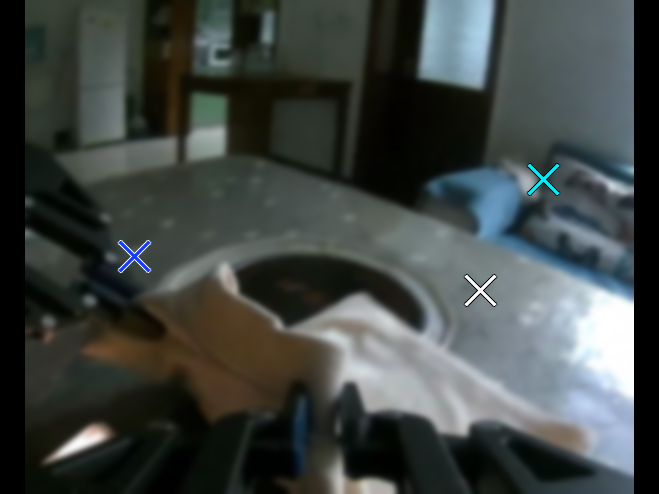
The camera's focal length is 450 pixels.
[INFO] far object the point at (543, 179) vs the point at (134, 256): The point at (543, 179)
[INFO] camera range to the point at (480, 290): 54.1 cm
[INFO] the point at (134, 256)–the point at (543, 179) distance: 175.8 cm
